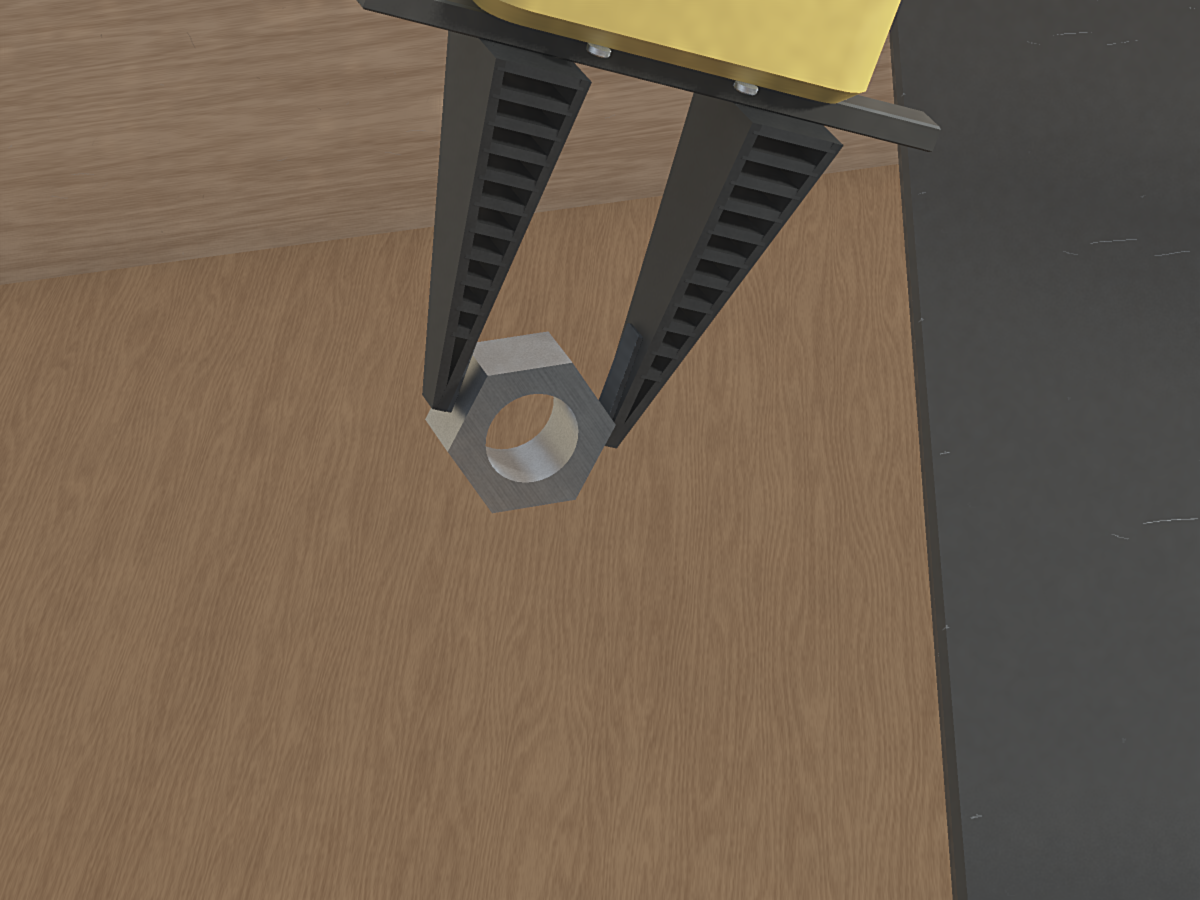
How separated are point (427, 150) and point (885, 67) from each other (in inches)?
14.06

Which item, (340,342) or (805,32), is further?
(340,342)

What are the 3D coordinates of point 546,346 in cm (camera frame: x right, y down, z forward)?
(-1.1, -2.2, 95.5)

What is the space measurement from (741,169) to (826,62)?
0.028 m

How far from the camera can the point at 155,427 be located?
3031 millimetres

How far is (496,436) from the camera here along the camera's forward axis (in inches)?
117.36

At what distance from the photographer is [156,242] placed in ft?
10.947

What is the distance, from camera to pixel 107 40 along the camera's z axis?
10.742 feet

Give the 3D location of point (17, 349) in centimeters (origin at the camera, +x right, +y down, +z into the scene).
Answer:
(-40.9, -7.1, 318.8)

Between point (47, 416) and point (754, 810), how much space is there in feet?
2.609

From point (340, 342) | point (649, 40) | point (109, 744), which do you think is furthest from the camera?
point (340, 342)

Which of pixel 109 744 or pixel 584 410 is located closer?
pixel 584 410

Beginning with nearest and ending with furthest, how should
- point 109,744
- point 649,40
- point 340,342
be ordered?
point 649,40 < point 109,744 < point 340,342

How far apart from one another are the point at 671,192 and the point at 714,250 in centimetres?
2.0

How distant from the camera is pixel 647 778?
2.491 meters

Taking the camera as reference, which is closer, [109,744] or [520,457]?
[520,457]

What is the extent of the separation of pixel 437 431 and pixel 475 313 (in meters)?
0.031

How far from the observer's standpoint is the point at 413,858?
2416 millimetres

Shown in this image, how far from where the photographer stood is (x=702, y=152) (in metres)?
0.947

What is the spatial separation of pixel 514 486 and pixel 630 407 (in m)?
0.030

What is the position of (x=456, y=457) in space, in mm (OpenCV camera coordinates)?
(-30, 2, 948)

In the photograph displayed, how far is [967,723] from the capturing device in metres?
1.001

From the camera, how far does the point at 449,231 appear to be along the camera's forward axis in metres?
0.934
